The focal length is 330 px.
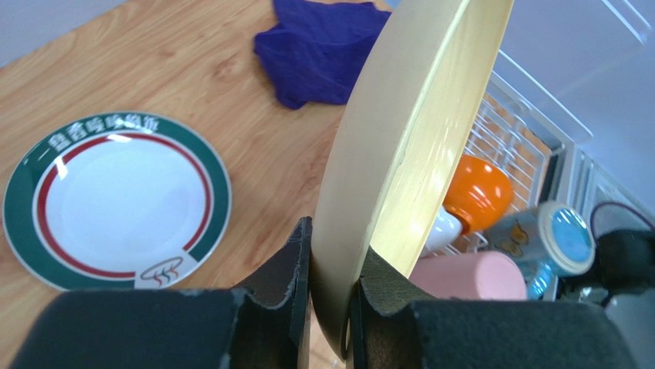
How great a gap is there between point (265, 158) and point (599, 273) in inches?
20.58

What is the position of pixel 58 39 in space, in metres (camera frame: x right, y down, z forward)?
(-0.322, -0.174, 0.385)

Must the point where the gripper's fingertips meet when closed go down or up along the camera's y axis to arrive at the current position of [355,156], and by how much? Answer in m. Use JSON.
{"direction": "up", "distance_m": 0.027}

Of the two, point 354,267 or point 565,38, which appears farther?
point 565,38

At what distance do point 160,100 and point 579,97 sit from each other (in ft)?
2.463

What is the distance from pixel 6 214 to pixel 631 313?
93.2 cm

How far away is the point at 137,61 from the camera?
16.25 inches

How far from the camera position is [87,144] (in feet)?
1.142

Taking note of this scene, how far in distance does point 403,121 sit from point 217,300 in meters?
0.063

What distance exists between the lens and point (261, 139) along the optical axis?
443 millimetres

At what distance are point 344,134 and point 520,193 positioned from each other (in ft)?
2.033

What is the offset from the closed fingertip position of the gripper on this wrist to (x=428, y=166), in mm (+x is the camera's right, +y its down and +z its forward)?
(70, -34, 90)

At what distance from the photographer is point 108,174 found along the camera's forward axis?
348 millimetres

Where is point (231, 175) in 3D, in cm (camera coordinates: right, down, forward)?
(-12.5, -1.5, 41.1)

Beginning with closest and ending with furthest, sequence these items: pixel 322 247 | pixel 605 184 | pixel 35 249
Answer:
pixel 322 247
pixel 35 249
pixel 605 184

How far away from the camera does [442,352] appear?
30mm

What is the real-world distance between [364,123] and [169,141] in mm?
353

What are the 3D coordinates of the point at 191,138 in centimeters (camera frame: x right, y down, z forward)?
(-16.4, -5.7, 38.4)

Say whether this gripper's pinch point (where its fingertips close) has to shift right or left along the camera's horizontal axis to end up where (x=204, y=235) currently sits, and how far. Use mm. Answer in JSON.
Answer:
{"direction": "left", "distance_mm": 139}

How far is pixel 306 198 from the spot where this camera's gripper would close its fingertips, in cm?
29.1

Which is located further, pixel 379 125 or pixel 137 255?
pixel 137 255

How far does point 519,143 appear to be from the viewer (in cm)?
65.6

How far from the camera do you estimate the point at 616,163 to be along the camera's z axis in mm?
715

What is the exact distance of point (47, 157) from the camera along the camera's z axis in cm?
32.6

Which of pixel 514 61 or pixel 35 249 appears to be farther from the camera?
pixel 514 61

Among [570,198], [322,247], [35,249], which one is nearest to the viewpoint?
[322,247]

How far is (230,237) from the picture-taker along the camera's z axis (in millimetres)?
385
